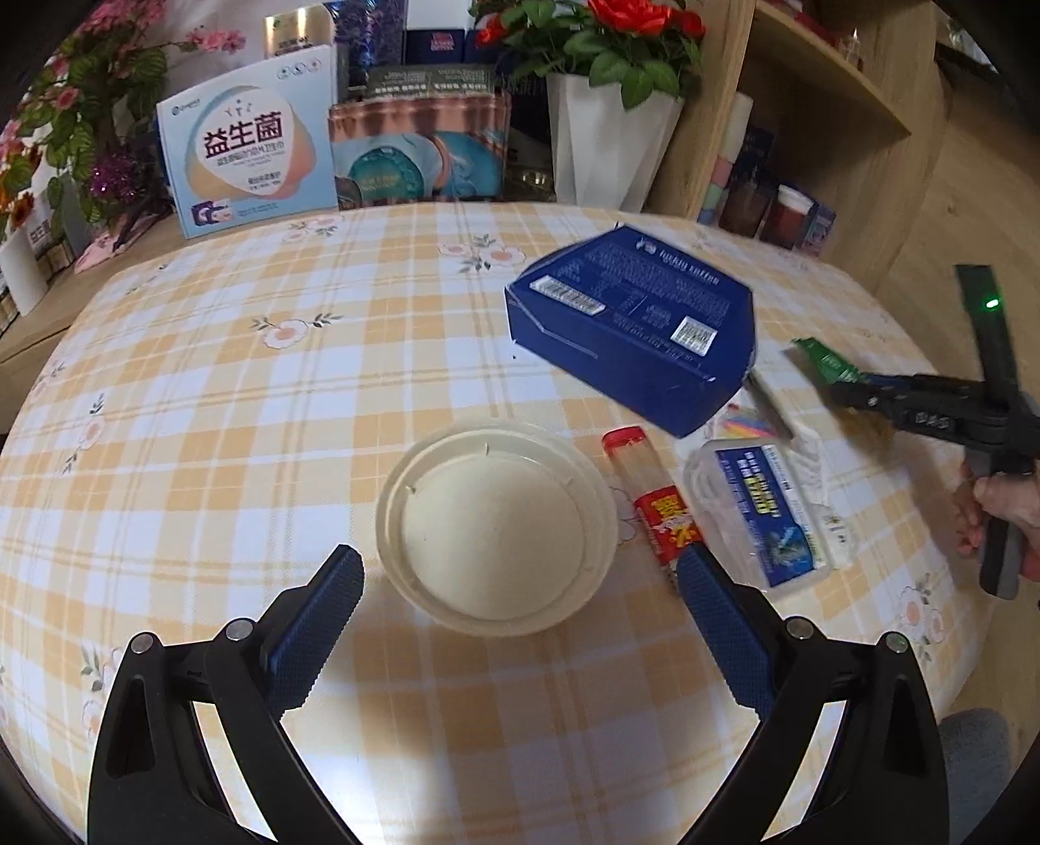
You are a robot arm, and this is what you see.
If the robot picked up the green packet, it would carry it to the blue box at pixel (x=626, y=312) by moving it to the left in the frame.
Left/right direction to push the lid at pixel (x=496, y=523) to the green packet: right.
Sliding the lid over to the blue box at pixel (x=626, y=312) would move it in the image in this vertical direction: up.
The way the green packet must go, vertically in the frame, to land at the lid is down.
